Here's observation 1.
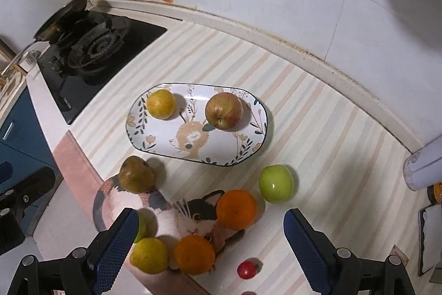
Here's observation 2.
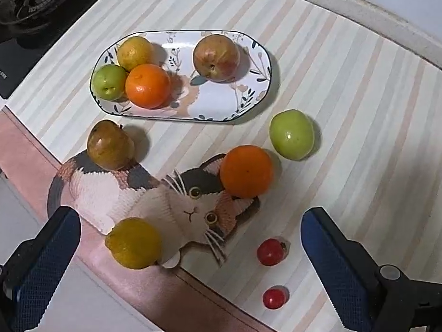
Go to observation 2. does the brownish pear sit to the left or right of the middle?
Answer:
Left.
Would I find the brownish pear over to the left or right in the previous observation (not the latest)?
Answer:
Left.
